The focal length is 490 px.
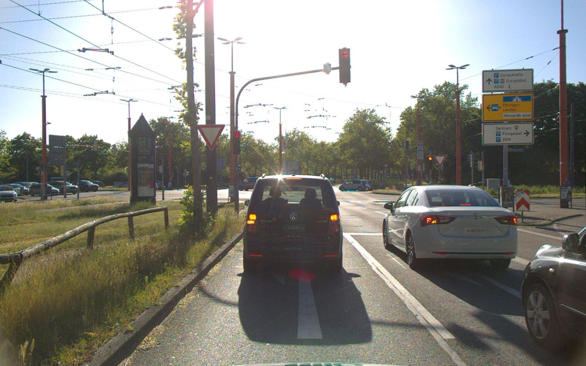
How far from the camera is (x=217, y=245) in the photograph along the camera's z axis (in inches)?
419

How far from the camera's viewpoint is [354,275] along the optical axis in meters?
8.12

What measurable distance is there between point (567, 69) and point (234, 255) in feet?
89.6

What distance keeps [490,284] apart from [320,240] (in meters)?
2.66

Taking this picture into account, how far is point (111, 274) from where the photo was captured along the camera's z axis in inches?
255

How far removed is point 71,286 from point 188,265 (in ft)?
9.60

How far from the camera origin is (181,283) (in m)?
6.62

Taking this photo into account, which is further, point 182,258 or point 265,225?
point 182,258

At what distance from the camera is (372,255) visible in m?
10.5

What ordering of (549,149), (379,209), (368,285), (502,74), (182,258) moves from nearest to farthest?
(368,285)
(182,258)
(502,74)
(379,209)
(549,149)

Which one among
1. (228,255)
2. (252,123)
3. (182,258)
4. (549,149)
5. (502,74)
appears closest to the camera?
(182,258)

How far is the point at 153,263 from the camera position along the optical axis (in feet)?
26.8

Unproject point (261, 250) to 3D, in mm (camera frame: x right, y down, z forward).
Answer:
(-587, 1080, 7919)

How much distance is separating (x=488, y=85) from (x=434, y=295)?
58.9ft

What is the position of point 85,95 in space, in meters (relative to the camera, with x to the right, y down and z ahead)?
(-9.57, -3.61, 22.19)

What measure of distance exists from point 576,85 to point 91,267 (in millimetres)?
73295

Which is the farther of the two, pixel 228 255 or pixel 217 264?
pixel 228 255

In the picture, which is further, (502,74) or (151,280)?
(502,74)

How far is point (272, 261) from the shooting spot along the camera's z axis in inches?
325

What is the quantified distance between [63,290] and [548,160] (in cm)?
7145

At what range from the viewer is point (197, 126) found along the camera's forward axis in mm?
12347

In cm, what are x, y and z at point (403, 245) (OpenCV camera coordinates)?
(214, 127, 1000)

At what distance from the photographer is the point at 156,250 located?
27.7 ft
